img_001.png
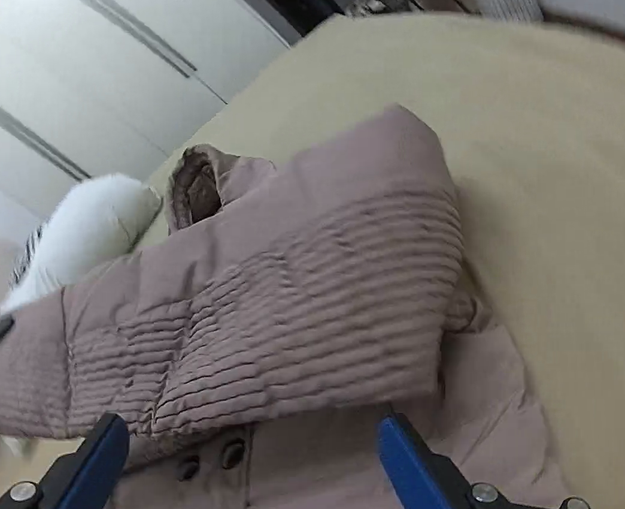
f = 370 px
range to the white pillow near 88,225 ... 83.4 centimeters.
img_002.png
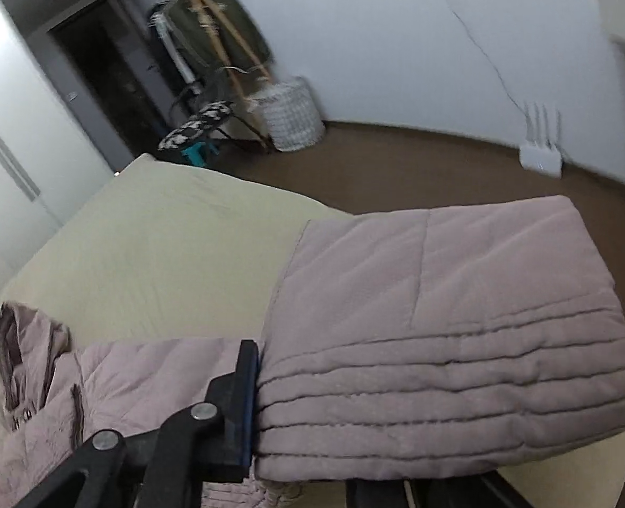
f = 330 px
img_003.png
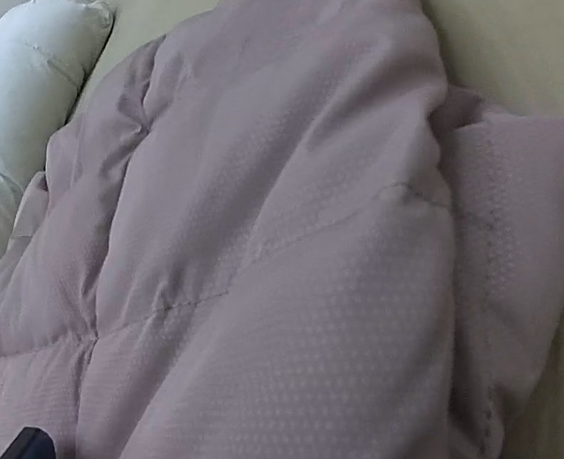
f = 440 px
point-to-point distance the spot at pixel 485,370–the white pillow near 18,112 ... 85.2 centimeters.
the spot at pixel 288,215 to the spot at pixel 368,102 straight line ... 3.0 centimeters.
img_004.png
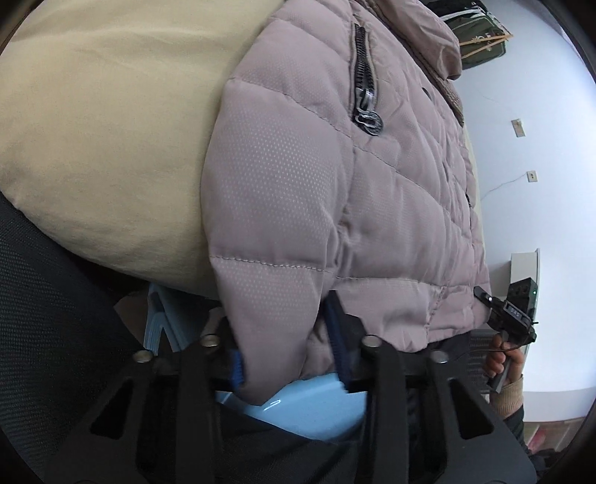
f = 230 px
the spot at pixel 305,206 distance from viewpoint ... 9.4 centimeters.
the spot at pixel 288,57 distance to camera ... 9.2 centimeters.
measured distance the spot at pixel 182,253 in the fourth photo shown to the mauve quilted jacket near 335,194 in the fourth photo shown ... 7.7 centimeters.
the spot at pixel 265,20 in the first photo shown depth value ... 172.2 centimeters.
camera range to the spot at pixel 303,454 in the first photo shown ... 20.1 centimeters.
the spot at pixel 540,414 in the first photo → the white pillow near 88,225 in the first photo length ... 99.2 centimeters.
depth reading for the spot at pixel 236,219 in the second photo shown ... 47.9 centimeters.
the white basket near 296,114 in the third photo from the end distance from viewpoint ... 181.6 centimeters.
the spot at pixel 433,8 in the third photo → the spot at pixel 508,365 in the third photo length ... 12.8 centimeters.
